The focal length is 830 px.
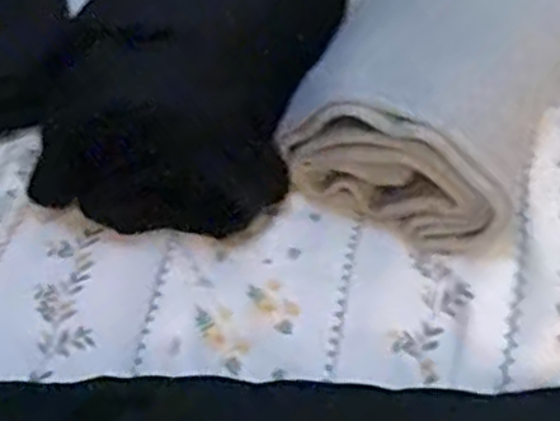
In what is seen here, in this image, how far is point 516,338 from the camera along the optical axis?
1.382ft

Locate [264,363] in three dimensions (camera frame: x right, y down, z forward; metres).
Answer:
(-0.008, 0.075, 0.417)

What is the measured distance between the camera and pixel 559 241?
0.45 meters

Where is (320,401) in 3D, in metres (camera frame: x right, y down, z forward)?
(0.018, 0.086, 0.387)

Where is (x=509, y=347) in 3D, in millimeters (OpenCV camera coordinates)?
(112, 66, 420)

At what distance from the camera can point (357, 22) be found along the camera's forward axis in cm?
49.7

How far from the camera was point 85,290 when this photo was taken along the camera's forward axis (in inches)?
17.56

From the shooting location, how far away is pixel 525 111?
1.464ft

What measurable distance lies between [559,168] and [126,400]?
0.901 ft

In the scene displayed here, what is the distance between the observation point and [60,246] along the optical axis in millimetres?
466

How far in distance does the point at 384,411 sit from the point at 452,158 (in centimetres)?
12.6

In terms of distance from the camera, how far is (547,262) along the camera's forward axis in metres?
0.44

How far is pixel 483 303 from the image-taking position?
17.17 inches

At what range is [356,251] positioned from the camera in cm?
46.2

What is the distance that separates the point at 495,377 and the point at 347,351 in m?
0.07

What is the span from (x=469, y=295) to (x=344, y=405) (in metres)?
0.10
